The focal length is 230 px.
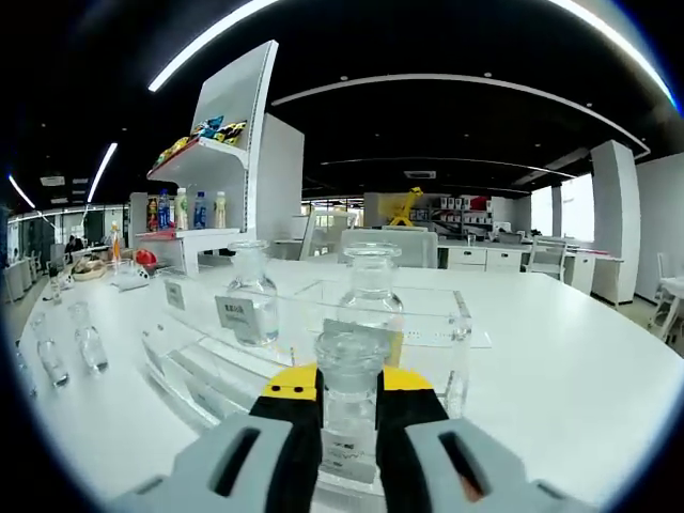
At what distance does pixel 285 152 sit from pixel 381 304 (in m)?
3.516

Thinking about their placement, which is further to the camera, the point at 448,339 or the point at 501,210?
the point at 501,210

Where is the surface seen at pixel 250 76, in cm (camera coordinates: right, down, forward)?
(-57.1, -103.1, 87.1)

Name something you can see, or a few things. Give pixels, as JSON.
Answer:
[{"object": "clear acrylic reagent rack", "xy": [428, 321]}, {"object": "white table", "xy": [556, 363]}, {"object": "clear glass reagent bottle", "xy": [348, 358]}]

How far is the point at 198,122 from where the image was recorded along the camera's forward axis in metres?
1.078

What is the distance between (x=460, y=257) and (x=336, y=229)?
1.289 m

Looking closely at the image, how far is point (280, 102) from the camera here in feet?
8.242

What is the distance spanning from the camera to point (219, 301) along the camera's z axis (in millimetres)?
170

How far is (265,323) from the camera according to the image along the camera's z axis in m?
0.160

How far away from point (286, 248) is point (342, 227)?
141.9 centimetres

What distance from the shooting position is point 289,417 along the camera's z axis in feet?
0.208

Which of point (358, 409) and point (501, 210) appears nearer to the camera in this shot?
point (358, 409)

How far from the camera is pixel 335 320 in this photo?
5.43 inches

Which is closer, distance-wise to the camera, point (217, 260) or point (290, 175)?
point (217, 260)

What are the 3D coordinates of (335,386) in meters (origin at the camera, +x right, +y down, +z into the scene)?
(-0.008, 0.062, 0.097)

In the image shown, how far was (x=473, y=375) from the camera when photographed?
0.215m

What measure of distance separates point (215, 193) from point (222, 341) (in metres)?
1.075

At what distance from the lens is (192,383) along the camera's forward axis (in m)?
0.127
